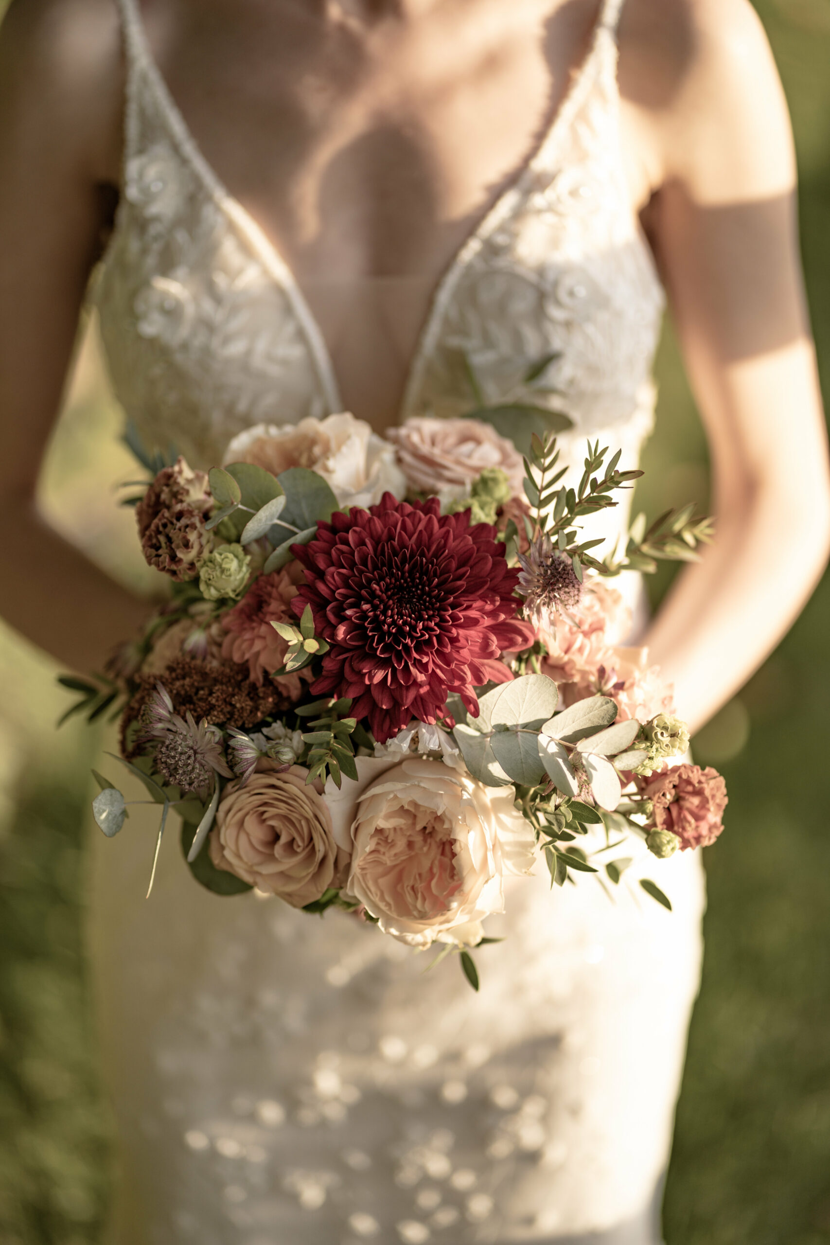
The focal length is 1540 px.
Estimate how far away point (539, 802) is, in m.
0.74
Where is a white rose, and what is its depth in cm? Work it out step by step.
Pixel: (433, 852)
Opposite edges: (344, 785), (503, 901)
Span in pixels = √((503 − 344)² + (901 − 785)²) = 197 px
Actual span ≈ 9.4 cm
Depth = focal length × actual span ÷ span in pixels = 1540 × 9.4 ÷ 197 = 73.5 cm
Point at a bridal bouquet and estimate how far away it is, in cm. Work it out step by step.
Pixel: (401, 674)
Opposite edges: (157, 614), (719, 778)
Span in pixels = √((719 − 157)² + (778 − 614)²) = 585 px
Actual span ≈ 28.3 cm
Depth = focal length × actual span ÷ span in pixels = 1540 × 28.3 ÷ 585 = 74.5 cm
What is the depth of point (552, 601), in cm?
71.8
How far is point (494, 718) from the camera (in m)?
0.73
